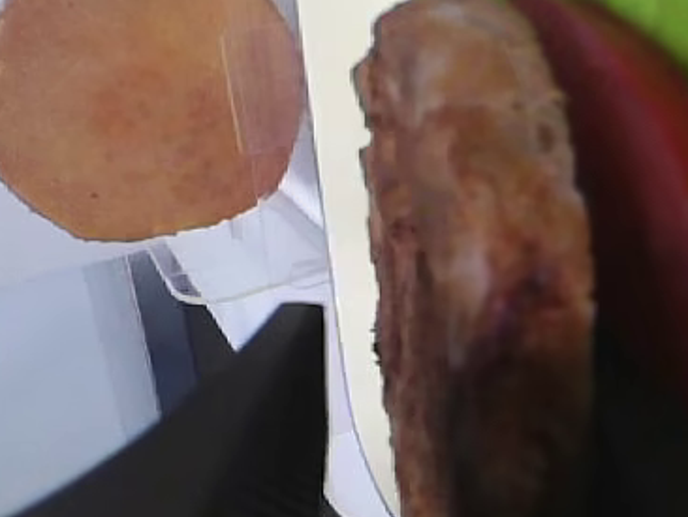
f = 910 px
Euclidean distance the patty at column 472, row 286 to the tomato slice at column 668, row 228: 1.0 inches
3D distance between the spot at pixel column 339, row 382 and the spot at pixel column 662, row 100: 11.2 inches
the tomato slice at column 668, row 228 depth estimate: 3.9 inches
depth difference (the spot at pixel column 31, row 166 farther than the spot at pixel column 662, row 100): 7.3 inches
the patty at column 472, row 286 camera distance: 3.6 inches
